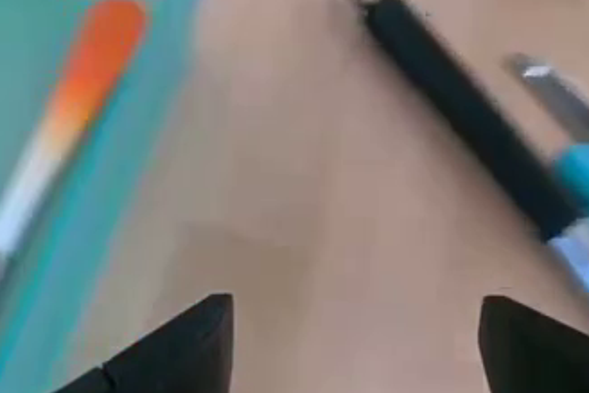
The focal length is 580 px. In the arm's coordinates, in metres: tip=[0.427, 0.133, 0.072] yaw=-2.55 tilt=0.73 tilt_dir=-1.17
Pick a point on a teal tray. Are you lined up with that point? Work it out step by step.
Teal tray: pixel (6, 135)
Spot straight below the gripper: (299, 367)
Error right in the picture ≈ -0.099 m
Error up in the picture ≈ 0.073 m
Picture right, in the arm's axes = (cos(yaw), sin(yaw)) = (cos(-2.55), sin(-2.55)) = (-0.830, -0.558)
Picture up, in the arm's axes = (-sin(yaw), cos(yaw)) = (0.558, -0.830)
Move = error right × picture right + error up × picture up = -0.099 × (-0.830, -0.558) + 0.073 × (0.558, -0.830) = (0.123, -0.005) m
Target = tip + move = (0.427, 0.133) + (0.123, -0.005) = (0.550, 0.128) m
Distance to move = √(0.123² + (-0.005)²) = 0.123 m
Lined up (within 0.02 m)? 0.123 ≥ 0.02, so no
